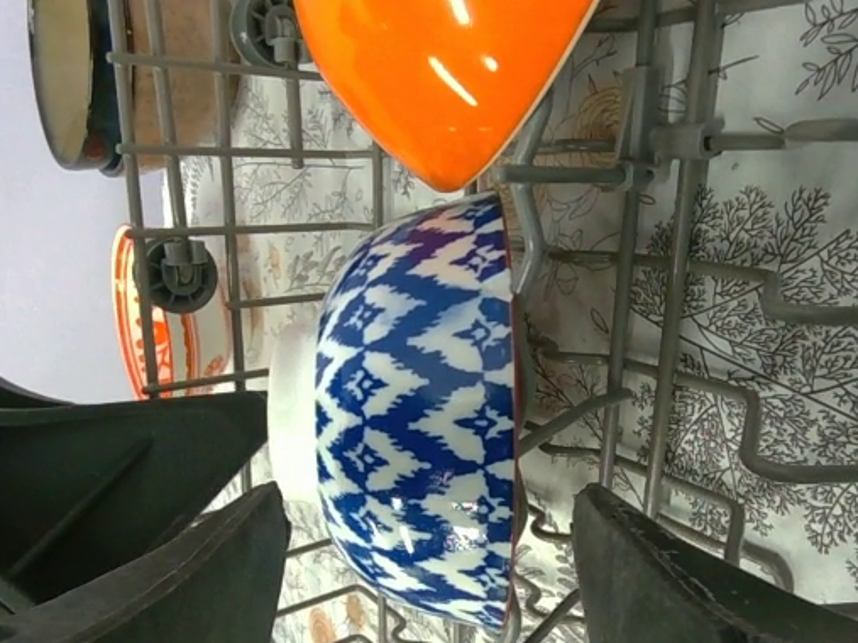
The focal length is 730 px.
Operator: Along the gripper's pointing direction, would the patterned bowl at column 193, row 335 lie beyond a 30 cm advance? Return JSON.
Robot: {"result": false}
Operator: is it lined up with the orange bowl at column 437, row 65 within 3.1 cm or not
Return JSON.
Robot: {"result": false}
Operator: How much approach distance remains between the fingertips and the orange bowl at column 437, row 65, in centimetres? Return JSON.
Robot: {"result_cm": 5.8}
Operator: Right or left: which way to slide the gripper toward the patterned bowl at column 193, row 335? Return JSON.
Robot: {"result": "left"}
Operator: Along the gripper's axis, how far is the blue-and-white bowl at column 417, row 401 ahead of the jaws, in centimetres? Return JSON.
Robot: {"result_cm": 1.5}
